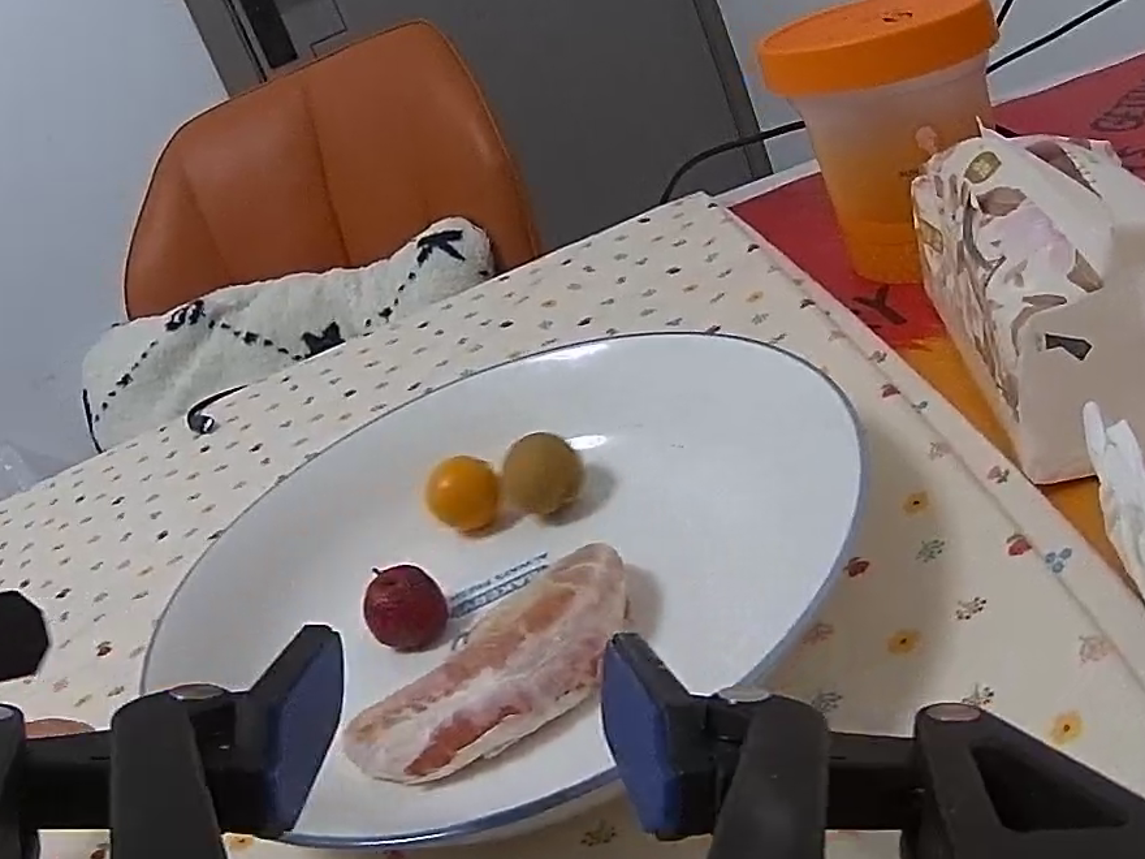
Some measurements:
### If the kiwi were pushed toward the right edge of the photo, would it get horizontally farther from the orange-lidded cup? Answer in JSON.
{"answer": "no"}

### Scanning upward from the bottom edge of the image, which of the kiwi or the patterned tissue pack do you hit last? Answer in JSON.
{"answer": "the patterned tissue pack"}

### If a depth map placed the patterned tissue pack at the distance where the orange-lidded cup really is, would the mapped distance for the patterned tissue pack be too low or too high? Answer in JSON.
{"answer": "too high"}

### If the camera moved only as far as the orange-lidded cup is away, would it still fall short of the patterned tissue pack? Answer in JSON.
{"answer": "no"}

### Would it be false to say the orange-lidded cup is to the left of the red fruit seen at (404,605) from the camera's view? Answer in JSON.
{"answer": "yes"}

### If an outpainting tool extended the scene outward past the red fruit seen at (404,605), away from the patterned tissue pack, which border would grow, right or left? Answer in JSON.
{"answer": "left"}

